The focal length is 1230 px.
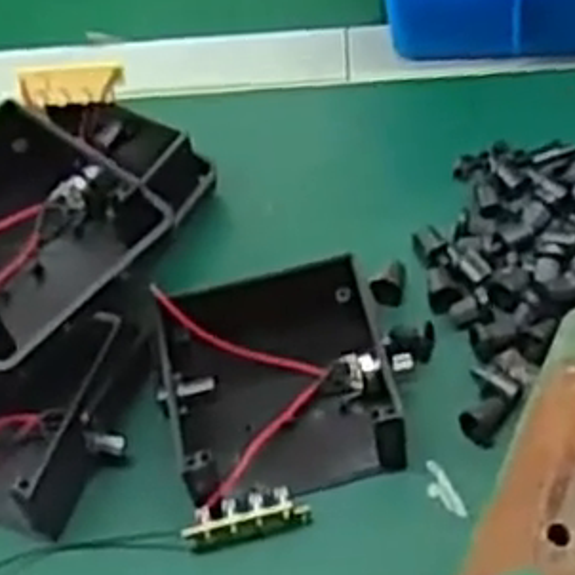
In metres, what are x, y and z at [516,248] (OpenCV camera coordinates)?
(0.100, -0.017, 0.532)

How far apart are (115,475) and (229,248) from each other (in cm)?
11.2

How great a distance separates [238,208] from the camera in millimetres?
570

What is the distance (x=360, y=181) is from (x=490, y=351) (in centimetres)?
11.3

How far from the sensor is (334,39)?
2.076 ft

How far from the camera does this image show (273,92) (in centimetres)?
61.6

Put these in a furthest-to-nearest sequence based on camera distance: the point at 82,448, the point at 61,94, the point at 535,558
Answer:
the point at 61,94, the point at 82,448, the point at 535,558

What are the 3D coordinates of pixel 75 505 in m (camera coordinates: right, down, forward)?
(-0.083, 0.085, 0.496)

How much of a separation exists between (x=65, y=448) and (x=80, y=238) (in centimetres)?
8.9

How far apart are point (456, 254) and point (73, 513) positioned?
0.191 meters

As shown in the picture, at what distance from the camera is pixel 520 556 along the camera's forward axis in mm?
420

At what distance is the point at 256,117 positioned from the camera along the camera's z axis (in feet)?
1.990

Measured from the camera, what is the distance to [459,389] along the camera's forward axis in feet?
1.655

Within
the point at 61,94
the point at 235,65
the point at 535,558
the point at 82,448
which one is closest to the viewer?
the point at 535,558

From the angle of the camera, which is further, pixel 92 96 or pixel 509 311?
pixel 92 96

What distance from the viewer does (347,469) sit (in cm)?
49.2

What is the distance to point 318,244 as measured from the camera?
0.549 m

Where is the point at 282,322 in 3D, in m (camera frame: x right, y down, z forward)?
(-0.002, 0.015, 0.516)

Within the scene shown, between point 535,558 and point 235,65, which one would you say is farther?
point 235,65

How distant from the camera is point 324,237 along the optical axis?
55.2 cm

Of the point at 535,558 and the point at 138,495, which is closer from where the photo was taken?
the point at 535,558

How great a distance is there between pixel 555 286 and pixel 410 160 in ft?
0.342

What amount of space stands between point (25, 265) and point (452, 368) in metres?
0.180
